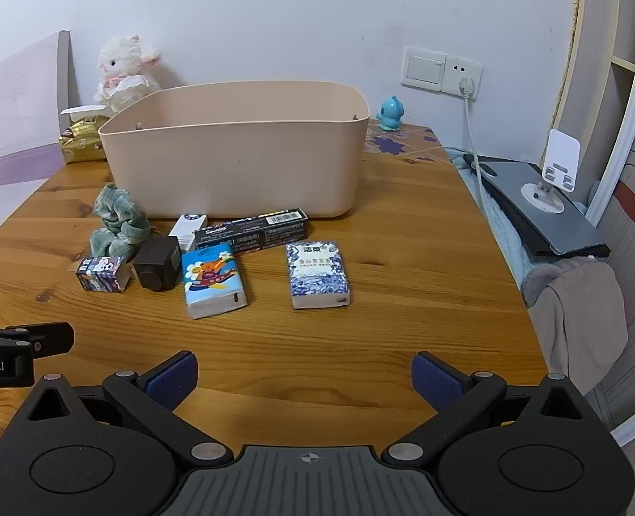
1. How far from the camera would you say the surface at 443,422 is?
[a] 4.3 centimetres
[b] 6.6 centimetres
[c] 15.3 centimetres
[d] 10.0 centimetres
b
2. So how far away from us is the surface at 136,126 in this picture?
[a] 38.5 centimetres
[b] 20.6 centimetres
a
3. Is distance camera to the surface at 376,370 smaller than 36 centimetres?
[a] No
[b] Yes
b
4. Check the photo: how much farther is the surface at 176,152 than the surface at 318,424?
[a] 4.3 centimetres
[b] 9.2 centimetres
b
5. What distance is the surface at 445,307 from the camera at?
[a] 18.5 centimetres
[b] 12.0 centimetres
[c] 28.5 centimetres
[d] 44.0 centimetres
c
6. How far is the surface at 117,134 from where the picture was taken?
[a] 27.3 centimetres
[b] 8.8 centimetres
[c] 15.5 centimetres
a
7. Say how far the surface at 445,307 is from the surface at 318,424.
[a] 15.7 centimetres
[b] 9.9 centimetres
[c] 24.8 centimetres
a
